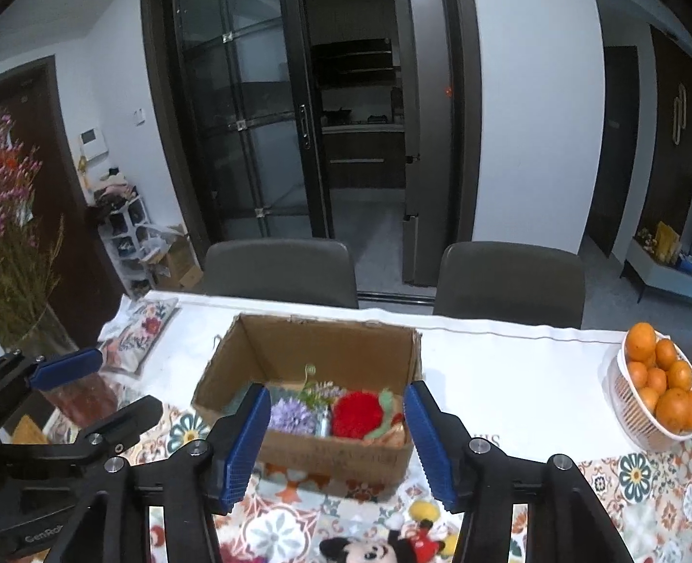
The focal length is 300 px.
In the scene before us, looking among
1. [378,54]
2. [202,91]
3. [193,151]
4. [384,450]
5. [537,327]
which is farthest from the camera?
[378,54]

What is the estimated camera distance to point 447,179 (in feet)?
4.550

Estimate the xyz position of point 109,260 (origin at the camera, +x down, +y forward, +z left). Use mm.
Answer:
(-187, 1532, 1563)

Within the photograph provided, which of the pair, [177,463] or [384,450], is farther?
[384,450]

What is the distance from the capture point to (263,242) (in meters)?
0.644

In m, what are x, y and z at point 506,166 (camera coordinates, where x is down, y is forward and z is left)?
(-0.496, 1.062, -0.669)

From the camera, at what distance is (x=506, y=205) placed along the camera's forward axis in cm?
115.7

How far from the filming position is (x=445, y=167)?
1.353 metres

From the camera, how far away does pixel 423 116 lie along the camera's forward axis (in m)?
1.240

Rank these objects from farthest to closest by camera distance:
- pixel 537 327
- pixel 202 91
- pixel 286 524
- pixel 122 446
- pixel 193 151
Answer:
pixel 193 151 > pixel 202 91 > pixel 537 327 > pixel 286 524 > pixel 122 446

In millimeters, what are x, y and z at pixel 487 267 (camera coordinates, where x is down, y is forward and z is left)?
(-34, 567, -291)

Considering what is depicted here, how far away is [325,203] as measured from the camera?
59.08 inches

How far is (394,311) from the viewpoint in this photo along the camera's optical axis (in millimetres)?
1710

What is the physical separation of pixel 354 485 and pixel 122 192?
74.60 inches

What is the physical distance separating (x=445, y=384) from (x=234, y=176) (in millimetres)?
1503

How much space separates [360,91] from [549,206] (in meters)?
2.683

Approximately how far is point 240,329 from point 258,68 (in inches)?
52.56

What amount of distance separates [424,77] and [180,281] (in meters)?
1.733

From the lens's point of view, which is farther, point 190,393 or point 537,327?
point 537,327

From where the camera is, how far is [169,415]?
1.330ft

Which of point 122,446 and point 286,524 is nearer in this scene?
point 122,446

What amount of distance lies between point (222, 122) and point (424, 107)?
3.296 ft

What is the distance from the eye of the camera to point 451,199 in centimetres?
142.9
